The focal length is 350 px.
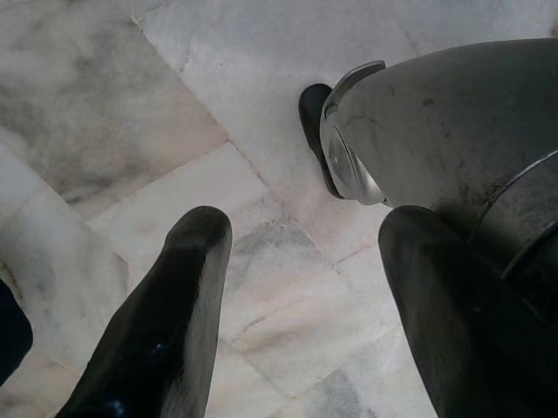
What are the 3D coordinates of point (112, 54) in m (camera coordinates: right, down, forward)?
(-0.260, -0.248, 0.534)

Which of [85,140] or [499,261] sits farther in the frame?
[85,140]

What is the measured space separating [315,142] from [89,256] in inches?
18.14

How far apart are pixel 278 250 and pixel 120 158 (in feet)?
1.032

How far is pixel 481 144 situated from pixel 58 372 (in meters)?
0.907

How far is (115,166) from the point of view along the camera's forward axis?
589mm

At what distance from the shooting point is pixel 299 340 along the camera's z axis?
0.703m

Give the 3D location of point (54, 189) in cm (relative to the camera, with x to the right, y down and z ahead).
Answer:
(-39.6, -4.4, 60.4)

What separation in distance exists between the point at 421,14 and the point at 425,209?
1.798 feet

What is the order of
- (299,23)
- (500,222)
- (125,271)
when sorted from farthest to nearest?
(125,271)
(299,23)
(500,222)

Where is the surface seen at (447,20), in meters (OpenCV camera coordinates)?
(0.250, -0.293, 0.521)

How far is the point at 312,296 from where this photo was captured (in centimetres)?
67.0

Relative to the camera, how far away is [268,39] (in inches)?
20.76

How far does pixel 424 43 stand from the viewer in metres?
0.532

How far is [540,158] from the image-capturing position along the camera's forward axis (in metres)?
0.076

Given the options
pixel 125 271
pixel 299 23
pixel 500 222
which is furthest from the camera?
pixel 125 271

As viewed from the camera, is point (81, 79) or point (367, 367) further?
point (367, 367)

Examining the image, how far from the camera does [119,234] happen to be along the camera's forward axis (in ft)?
2.062

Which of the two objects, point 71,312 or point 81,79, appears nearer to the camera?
point 81,79

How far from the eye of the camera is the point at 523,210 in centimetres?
7.3

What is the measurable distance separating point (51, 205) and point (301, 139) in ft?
1.496

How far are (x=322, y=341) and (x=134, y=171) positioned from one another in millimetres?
479

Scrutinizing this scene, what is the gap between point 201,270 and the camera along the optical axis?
0.072m
